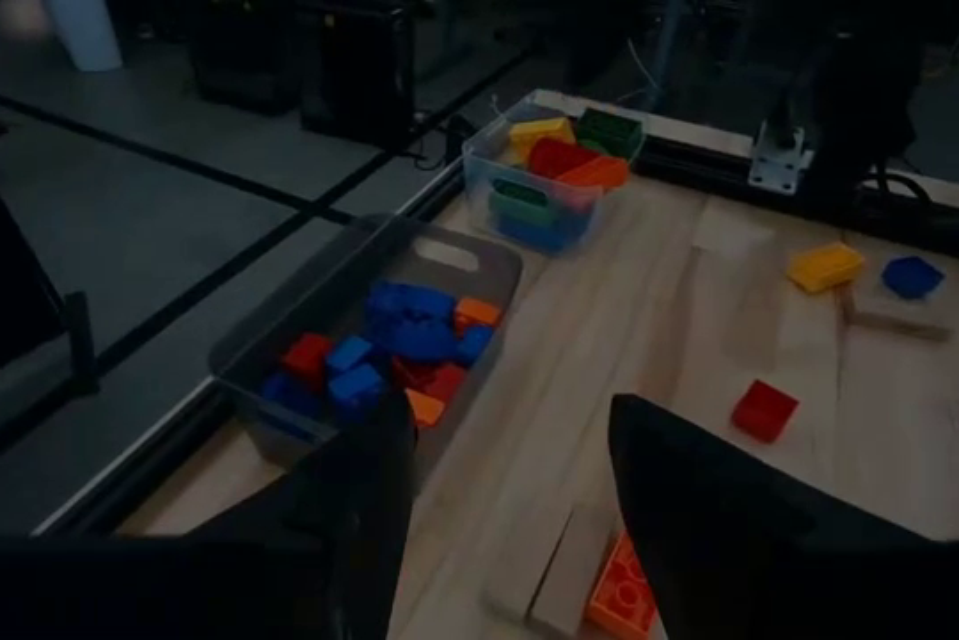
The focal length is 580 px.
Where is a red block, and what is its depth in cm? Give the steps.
Position in the image: (766, 408)
Edges: (750, 435), (775, 389)
Apparent size = sqrt((775 - 750)^2 + (435 - 389)^2) = 52 px
Physical size ≈ 3.7 cm
Distance from the camera = focal length * physical size / apparent size = 580 * 3.7 / 52 = 41.3 cm
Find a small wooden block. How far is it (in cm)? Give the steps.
Position in the image: (572, 575)
Edges: (551, 563), (596, 579)
Apparent size = sqrt((596 - 551)^2 + (579 - 563)^2) = 48 px
Physical size ≈ 2.6 cm
Distance from the camera = focal length * physical size / apparent size = 580 * 2.6 / 48 = 31.4 cm
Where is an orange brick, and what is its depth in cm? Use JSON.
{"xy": [618, 607], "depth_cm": 29.7}
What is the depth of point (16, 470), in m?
1.279
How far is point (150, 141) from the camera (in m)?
2.462
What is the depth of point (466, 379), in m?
0.394
